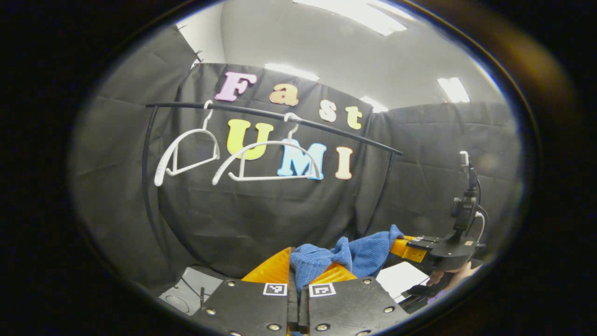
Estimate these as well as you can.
Of pixel 333,240 and pixel 245,165, the one farther from the camera is pixel 333,240.
The estimated depth of pixel 425,178 from the camera is 88.7 centimeters.
The image puts pixel 283,138 at a depth of 111.3 centimeters.
From the camera's viewpoint, the farther of pixel 326,120 and pixel 234,141 is pixel 326,120.
